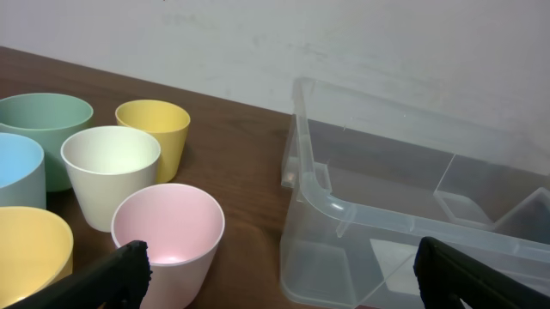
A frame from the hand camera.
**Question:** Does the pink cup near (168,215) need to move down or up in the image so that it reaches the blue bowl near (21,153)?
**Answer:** up

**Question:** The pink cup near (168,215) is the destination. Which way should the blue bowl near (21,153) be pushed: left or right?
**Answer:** right

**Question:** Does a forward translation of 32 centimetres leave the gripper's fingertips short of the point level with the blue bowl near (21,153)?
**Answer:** no

